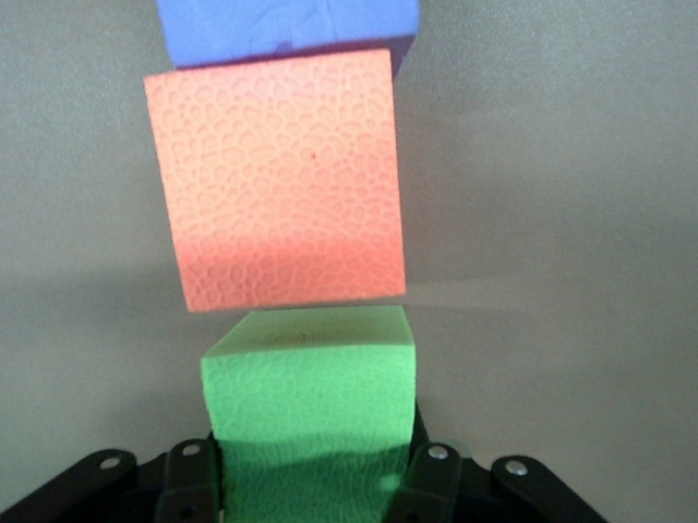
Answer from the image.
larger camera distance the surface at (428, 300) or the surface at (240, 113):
the surface at (428, 300)
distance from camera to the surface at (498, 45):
15 centimetres
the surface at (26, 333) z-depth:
18 centimetres
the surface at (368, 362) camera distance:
11 centimetres
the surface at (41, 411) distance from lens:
19 centimetres
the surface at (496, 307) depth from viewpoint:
17 centimetres
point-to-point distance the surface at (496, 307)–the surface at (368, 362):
8 centimetres
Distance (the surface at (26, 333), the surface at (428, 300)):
17 centimetres
